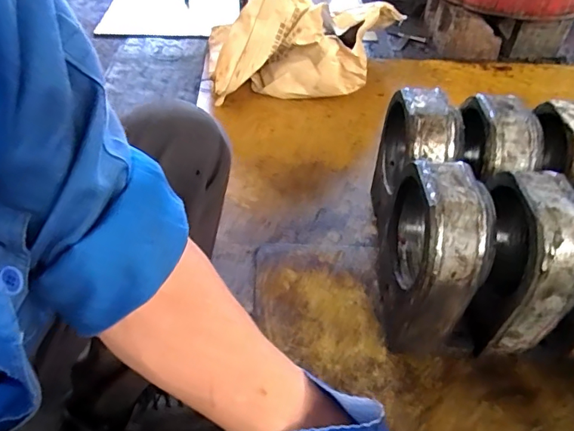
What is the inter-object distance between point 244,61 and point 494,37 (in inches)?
37.81

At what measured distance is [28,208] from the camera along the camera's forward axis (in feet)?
0.947

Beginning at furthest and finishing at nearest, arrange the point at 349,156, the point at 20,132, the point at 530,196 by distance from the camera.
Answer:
the point at 349,156 → the point at 530,196 → the point at 20,132

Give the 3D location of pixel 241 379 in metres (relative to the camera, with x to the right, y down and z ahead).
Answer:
(-0.033, 0.120, 0.346)

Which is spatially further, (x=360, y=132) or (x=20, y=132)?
(x=360, y=132)

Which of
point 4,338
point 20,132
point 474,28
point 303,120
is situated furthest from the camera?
point 474,28

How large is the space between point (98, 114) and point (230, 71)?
1.141m

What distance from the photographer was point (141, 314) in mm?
336

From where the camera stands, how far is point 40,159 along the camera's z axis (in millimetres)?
268

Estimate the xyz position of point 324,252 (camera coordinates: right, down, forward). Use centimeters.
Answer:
(8.2, 8.2, 103.5)

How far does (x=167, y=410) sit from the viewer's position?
70.3 cm

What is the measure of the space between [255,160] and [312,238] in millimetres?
316

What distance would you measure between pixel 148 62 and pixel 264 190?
2.533 feet

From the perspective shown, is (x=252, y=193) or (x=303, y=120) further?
(x=303, y=120)

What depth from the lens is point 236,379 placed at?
0.344 metres

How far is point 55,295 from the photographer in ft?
1.066

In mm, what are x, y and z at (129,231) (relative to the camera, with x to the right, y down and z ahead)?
(-107, 11, 322)

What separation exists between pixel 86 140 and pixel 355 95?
4.424 feet

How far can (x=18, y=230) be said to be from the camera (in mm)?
280

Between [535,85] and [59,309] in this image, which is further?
[535,85]

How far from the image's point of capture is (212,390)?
0.344 metres

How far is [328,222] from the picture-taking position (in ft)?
3.671

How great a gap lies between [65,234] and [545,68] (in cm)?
187.9
